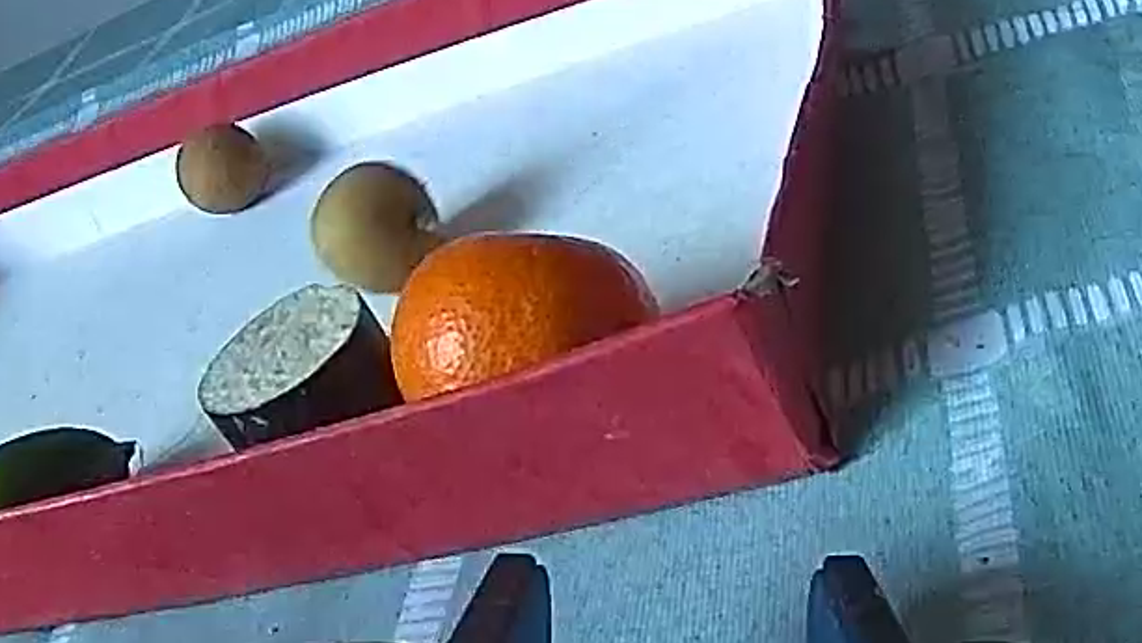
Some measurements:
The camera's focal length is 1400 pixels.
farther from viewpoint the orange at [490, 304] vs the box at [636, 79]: The box.
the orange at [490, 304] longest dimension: 4 centimeters.
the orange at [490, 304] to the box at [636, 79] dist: 15 centimeters.
